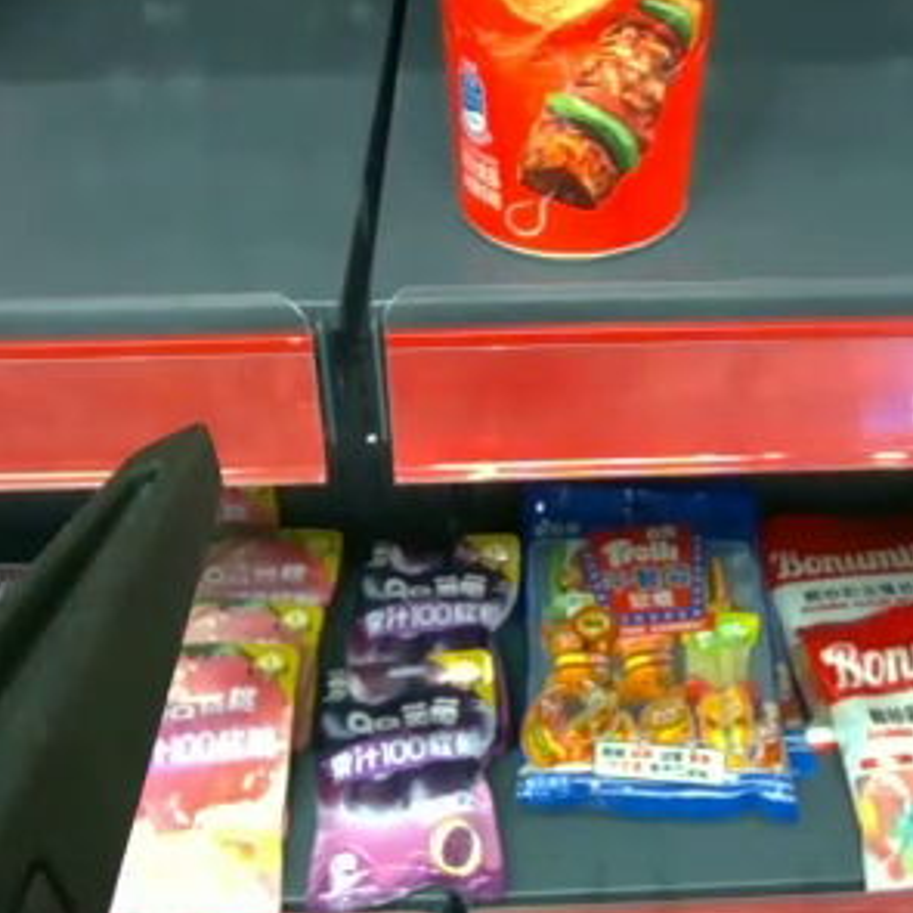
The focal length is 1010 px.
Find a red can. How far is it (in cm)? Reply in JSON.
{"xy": [580, 13], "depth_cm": 19.8}
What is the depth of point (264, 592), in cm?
61.1
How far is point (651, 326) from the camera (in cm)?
22.7
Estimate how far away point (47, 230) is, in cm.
24.9
